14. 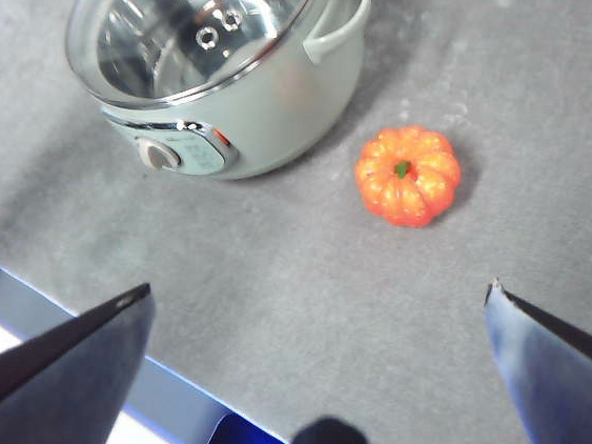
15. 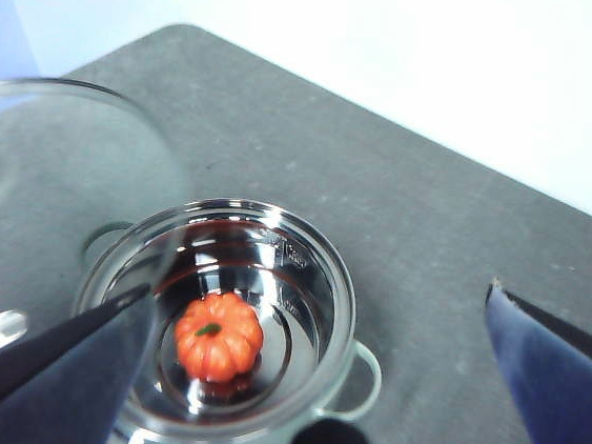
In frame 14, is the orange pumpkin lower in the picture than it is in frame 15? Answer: No.
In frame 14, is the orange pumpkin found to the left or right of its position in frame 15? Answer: Right.
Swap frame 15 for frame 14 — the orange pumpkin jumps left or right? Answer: Right.
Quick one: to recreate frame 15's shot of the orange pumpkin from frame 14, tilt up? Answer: Yes.
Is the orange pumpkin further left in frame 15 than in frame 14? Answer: Yes.
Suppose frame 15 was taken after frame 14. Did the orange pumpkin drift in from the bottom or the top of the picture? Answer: The top.
